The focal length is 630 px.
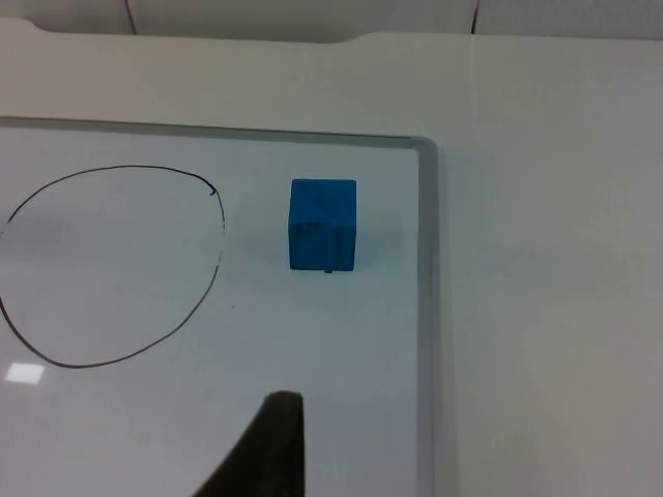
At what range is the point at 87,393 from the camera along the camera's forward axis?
0.417m

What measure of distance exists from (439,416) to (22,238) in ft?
1.163

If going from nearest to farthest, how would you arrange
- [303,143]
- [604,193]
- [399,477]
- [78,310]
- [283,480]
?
[283,480]
[399,477]
[78,310]
[604,193]
[303,143]

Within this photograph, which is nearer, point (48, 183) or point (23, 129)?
point (48, 183)

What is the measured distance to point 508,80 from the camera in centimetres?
65.2

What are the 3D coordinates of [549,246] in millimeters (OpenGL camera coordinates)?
(173, 15, -502)

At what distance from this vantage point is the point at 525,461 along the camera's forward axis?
386 mm

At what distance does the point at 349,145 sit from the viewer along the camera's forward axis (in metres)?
0.584

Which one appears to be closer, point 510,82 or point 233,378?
point 233,378

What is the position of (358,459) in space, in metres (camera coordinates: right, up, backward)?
(0.018, -0.117, -0.385)

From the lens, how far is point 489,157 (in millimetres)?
574

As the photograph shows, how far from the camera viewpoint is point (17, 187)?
55.1 centimetres

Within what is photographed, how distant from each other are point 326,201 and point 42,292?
0.222 m

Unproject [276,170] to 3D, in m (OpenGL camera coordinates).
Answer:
(-0.048, 0.086, -0.562)

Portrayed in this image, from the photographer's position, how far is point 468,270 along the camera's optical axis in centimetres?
48.7

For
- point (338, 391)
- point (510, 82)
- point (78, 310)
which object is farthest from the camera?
point (510, 82)

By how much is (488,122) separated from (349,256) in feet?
0.770

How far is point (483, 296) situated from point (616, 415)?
0.119 m

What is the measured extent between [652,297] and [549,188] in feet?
0.420

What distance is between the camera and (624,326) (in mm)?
451

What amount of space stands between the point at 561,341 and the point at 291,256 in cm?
20.2

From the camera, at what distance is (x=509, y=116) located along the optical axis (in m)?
0.613

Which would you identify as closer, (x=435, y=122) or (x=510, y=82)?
(x=435, y=122)
